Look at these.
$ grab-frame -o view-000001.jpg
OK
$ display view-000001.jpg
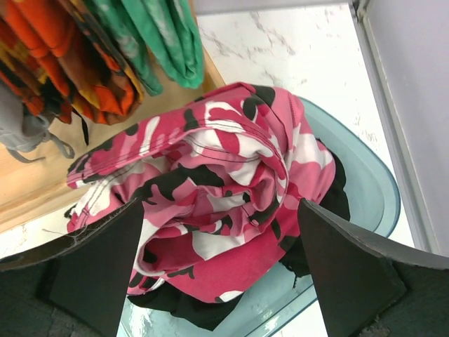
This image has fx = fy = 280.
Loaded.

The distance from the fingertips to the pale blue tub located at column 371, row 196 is 9.8 inches.
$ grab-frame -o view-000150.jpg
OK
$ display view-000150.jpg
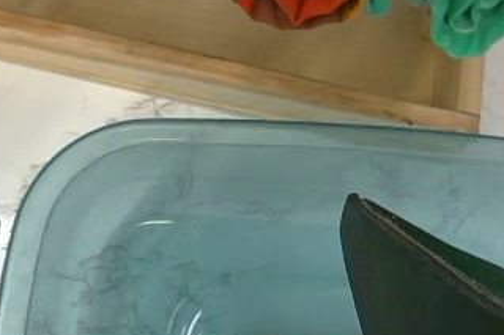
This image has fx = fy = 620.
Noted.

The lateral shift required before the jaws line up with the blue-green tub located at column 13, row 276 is 3.3 inches left.
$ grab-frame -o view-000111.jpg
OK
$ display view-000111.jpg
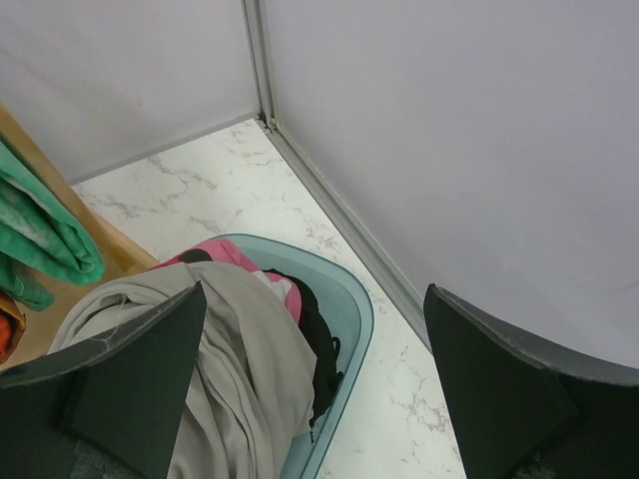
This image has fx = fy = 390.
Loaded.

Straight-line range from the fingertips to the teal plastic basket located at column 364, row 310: 10.4 inches.
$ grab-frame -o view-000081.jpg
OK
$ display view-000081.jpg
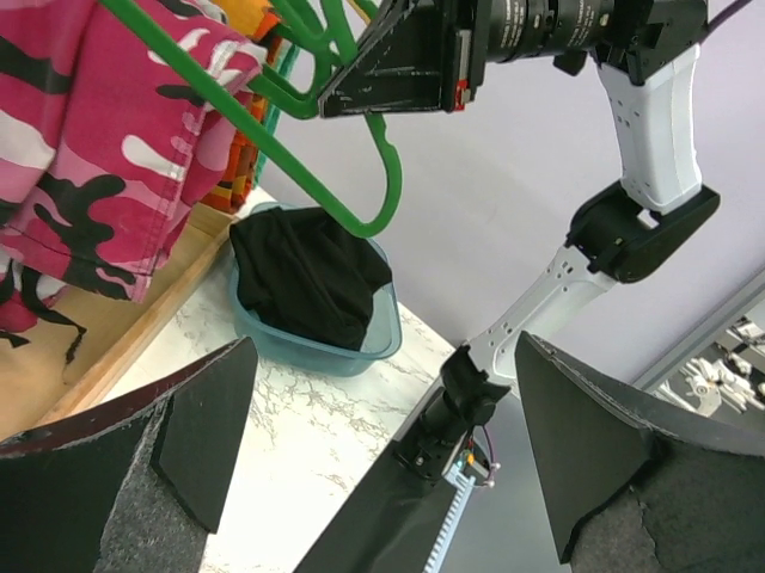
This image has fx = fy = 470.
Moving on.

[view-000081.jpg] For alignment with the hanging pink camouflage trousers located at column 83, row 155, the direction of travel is left.
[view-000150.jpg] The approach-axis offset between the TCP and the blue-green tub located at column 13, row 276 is 2.9 inches.
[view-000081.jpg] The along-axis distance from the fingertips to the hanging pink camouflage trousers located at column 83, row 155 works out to 8.1 inches.
